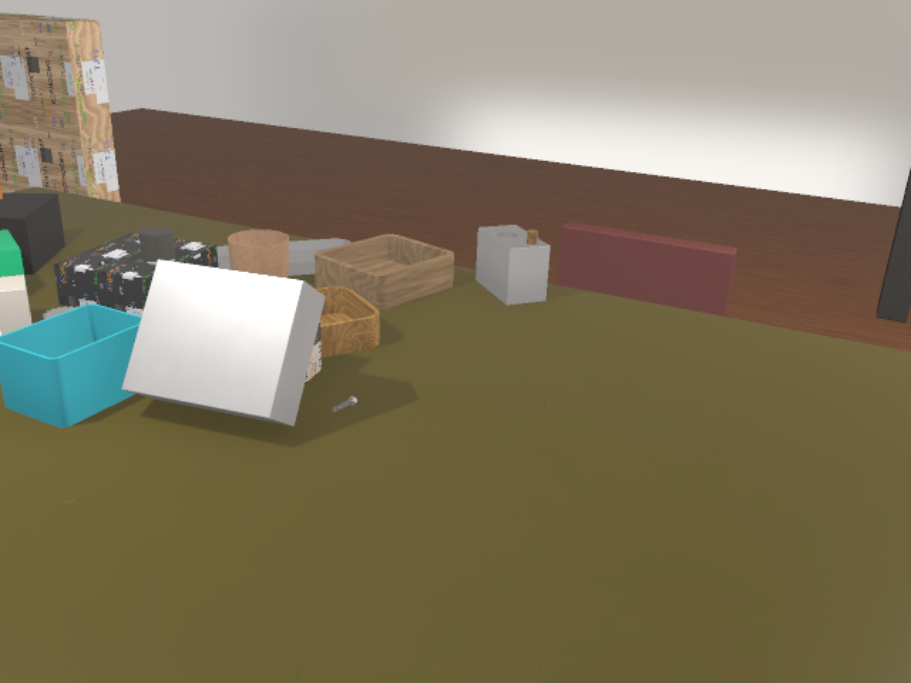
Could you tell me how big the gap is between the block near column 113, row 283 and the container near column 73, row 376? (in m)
roughly 0.103 m
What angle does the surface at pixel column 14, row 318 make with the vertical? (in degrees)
roughly 0 deg
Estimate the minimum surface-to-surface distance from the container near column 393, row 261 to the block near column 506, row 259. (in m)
roughly 0.031 m
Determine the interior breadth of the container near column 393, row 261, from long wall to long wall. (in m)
roughly 0.092 m
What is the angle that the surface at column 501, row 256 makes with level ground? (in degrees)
roughly 90 deg
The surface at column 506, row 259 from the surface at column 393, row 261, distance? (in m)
roughly 0.167 m
